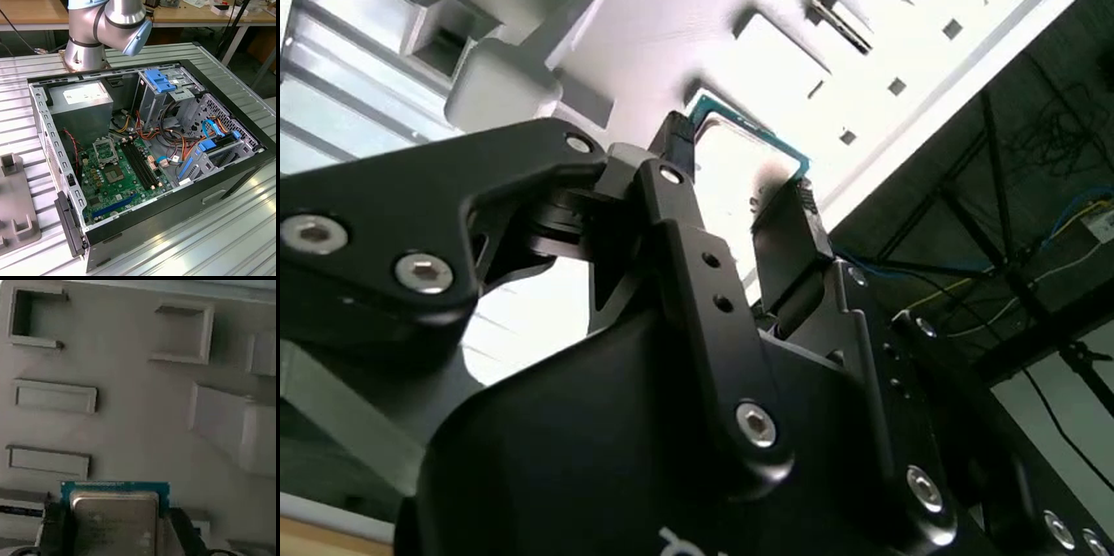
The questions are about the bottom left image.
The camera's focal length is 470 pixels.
### Distance of the cpu at pixel (111, 523) relative to the grey holder tray at pixel (122, 380)?
A) 17.2 cm B) 35.4 cm C) 72.6 cm D) 8.4 cm
A)

### Please report the distance between the lens and the spot at (263, 500).
A) 34.2 cm B) 21.2 cm
A)

### Depth estimate for the cpu at pixel (111, 523), please.
A) 16.1 cm B) 7.7 cm
A)

### Quick one: depth of the grey holder tray at pixel (122, 380)?
A) 21.0 cm B) 32.1 cm
B)

